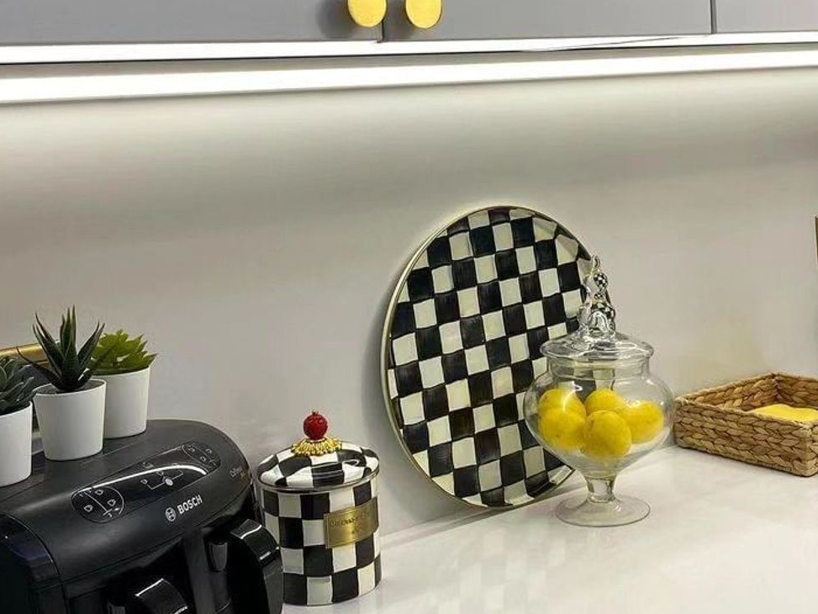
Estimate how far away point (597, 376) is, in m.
1.488
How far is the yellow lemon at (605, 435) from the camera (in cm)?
144.5
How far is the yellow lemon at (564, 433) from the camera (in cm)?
146.5
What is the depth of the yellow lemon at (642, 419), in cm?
146.5
